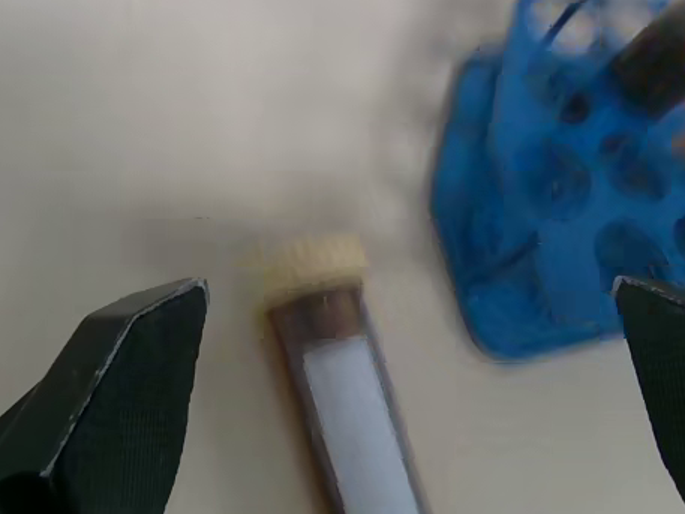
In camera coordinates, the tube near 351,438 has a depth of 6.1 inches.
Of the spot at pixel 540,262 and the spot at pixel 658,325, the one in front from the camera's view is the spot at pixel 658,325.
From the viewpoint of this photo, the spot at pixel 631,56 is 7.9 inches away.
In camera coordinates, the spot at pixel 678,483 has a depth of 3.3 inches.
Seen from the camera, the spot at pixel 574,167 lies at a depth of 7.8 inches.
A string stretched from the tube near 351,438 to the spot at pixel 631,56 would measure 6.3 inches.
From the look of it, the spot at pixel 568,186 is 7.6 inches from the camera.
